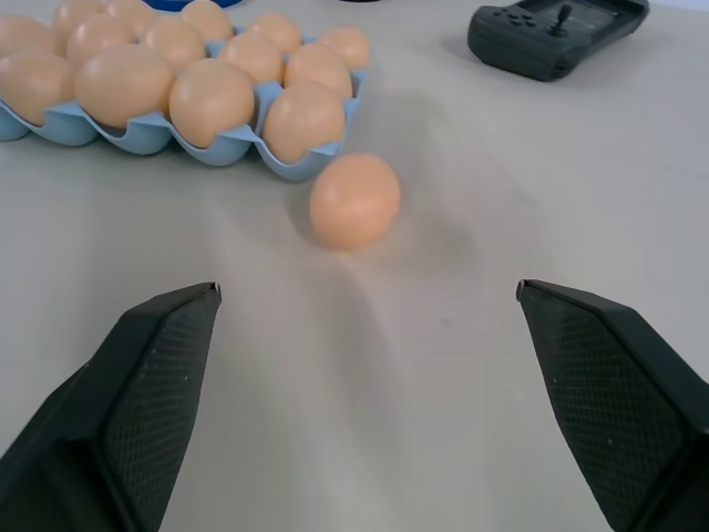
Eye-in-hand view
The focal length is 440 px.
Estimate, in the real 3D scene, the distance from the spot at pixel <174, 448> to the spot at pixel <626, 426>. Report lengths in cm. Roughly is fine.
7 cm
From the viewpoint of this shot, is the spot at pixel <626, 426> under 10 cm away? (Y/N)
Y
Work out whether the spot at pixel <639, 384> or the spot at pixel <126, 157> is the more distant one.
The spot at pixel <126, 157>
Determine the distance from the spot at pixel <318, 162> to the spot at pixel <639, 384>. Report lengths in cm. Roughly is fine.
18 cm
Which one's nearer, the spot at pixel <174, 448> or the spot at pixel <318, 162>?
The spot at pixel <174, 448>
does the camera sit more than 4 cm from the spot at pixel <122, 355>
(Y/N)
Y
Tell me the distance from the viewpoint to the spot at pixel <67, 135>. Report lengths in cm. Roughly is fine.
24 cm
